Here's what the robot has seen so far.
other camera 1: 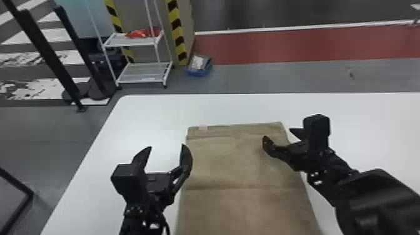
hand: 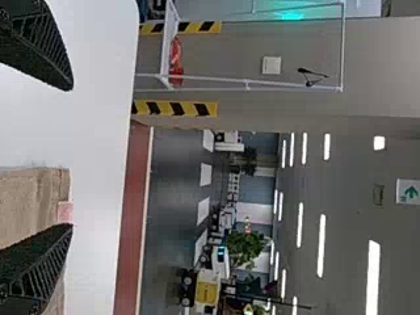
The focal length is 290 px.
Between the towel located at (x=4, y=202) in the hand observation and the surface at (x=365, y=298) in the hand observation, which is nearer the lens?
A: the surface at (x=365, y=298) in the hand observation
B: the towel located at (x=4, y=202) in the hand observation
B
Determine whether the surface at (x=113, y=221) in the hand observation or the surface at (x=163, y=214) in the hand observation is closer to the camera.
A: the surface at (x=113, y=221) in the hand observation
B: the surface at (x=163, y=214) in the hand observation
A
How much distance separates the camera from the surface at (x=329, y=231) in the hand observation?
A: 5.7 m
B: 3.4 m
A
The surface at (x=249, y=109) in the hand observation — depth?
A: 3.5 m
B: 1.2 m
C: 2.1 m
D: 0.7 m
C
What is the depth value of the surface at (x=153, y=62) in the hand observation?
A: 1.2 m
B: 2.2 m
B
